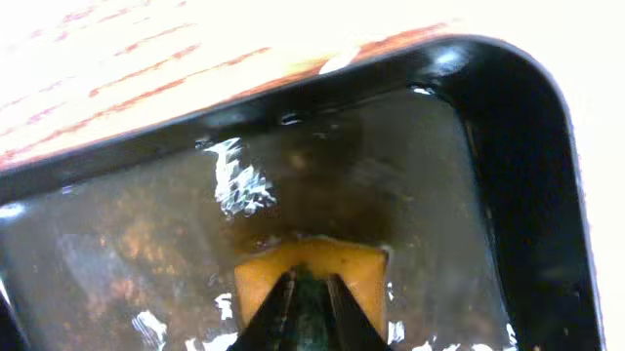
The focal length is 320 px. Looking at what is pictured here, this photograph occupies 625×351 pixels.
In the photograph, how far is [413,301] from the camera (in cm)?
11.5

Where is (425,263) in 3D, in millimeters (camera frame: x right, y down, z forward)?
(41, 32, 112)

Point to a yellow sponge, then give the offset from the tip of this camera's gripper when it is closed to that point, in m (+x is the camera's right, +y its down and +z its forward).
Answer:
[308,262], offset (0.000, -0.009, -0.002)

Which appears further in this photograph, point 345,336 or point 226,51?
point 226,51

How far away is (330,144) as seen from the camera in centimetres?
10.6

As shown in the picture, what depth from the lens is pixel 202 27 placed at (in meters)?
0.105

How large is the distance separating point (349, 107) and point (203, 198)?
2.31 inches

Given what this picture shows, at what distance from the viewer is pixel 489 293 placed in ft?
0.371

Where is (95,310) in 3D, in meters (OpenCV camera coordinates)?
(-0.081, 0.051, 0.118)

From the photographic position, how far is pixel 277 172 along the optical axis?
0.355ft

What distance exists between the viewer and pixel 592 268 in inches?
2.86

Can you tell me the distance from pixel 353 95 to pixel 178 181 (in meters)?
0.066

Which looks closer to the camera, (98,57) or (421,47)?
(421,47)

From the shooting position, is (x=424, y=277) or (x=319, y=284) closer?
(x=319, y=284)

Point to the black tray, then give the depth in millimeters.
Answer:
[532,195], 84 millimeters

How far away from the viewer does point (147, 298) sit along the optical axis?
117mm

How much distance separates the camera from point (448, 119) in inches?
4.05

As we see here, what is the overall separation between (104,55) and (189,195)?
5.6 cm

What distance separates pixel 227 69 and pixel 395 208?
0.074 meters
